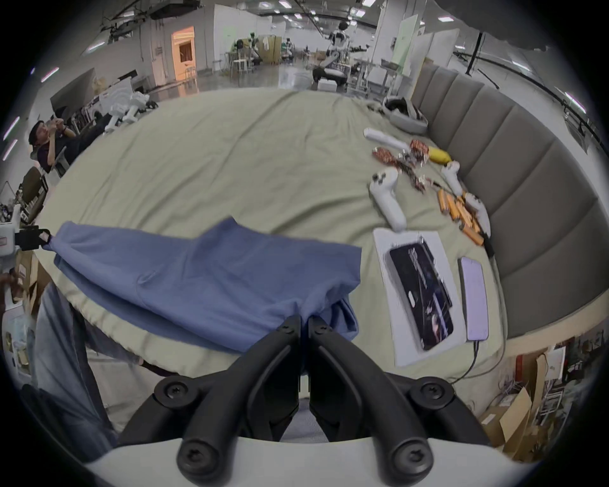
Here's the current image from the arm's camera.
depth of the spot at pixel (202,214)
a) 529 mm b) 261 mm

b)

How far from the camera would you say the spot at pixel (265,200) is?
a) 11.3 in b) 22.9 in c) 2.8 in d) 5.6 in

a)

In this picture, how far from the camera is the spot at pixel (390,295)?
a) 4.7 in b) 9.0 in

b)

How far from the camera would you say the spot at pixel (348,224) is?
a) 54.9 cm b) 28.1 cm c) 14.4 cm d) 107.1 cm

b)

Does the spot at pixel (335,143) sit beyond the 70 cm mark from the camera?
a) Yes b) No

b)

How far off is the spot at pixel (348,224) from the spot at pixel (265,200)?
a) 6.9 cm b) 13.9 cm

b)

